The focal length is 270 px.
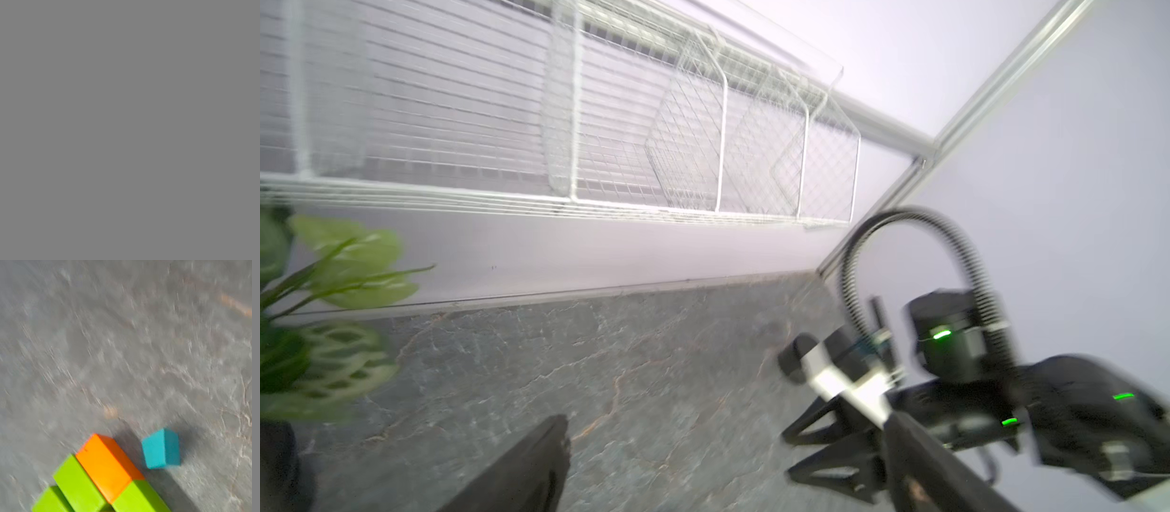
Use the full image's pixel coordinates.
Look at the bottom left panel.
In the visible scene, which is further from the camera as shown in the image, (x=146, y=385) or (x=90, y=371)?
(x=90, y=371)

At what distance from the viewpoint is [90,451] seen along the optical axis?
10.64 inches

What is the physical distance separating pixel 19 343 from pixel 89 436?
17.6 centimetres

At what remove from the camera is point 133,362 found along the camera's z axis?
313 millimetres

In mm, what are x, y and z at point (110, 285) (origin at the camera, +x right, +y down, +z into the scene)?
(-14, -116, 365)

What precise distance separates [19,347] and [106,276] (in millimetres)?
147

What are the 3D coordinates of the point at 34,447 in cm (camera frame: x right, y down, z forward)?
(-10.4, 6.9, 34.7)

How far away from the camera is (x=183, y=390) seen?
10.68 inches

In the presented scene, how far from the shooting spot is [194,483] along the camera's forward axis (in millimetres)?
237

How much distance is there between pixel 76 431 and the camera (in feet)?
1.06

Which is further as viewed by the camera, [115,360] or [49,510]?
[115,360]

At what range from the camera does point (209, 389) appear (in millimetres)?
257

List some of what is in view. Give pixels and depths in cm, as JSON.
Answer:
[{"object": "teal triangle", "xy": [160, 448], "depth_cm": 23.5}]

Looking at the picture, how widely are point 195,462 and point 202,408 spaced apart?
0.167ft

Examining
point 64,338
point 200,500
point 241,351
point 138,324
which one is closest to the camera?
point 200,500

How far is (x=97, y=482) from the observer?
0.839ft

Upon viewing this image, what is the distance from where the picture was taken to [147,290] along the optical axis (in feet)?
1.09

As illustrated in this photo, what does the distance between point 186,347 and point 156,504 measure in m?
0.15
